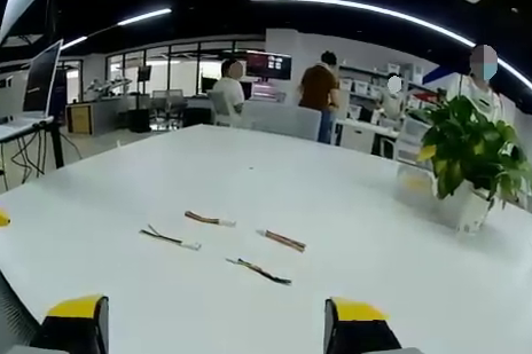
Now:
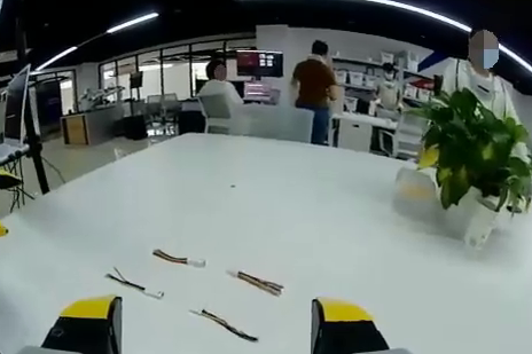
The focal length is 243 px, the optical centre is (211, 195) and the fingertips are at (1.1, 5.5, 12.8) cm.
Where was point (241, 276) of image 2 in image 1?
[269, 234]
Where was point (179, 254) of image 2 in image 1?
[210, 216]
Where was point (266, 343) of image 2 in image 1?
[298, 286]
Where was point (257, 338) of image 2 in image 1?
[290, 281]
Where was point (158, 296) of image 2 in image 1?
[196, 247]
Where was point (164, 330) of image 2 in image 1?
[204, 275]
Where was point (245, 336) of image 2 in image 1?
[279, 280]
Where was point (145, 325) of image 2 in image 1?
[184, 271]
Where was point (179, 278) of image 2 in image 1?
[213, 235]
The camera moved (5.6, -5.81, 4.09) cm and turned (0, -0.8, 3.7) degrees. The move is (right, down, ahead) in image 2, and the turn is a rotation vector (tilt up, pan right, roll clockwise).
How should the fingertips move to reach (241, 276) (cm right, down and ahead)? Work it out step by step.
In image 1: (269, 234)
Lens distortion: small
With the camera's turn undone = (269, 234) rotated by (0, 0.8, -3.7) degrees = (275, 230)
Disparity in y = 230 - 276 = -46 px
Pixels from centre = 230 - 195 = 35 px
Depth = (focal length * move down - pixels from centre * move ahead) / disparity = (243 * (-5.81) - 35 * 4.09) / (-46) = (-1411.83 - 143.15) / (-46) = -1554.98 / (-46) = 33.8 cm
Right of the camera: about 4.3 cm
Down from the camera: about 11.6 cm
From the fingertips = (right, down, depth) - fingertips = (4.3, 11.6, 33.8) - (1.1, 5.5, 12.8) = (3.2, 6.1, 21.0) cm
Would closing now pinch that exact spot? no
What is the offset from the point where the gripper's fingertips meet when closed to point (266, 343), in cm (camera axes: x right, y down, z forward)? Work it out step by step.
In image 1: (298, 286)
Lens distortion: too large to triangulate
Depth: about 22.6 cm
Right of the camera: about 6.0 cm
Down from the camera: about 16.1 cm
From the fingertips = (right, down, depth) - fingertips = (6.0, 16.1, 22.6) - (1.1, 5.5, 12.8) = (4.9, 10.6, 9.8) cm
Would closing now pinch that exact spot? no
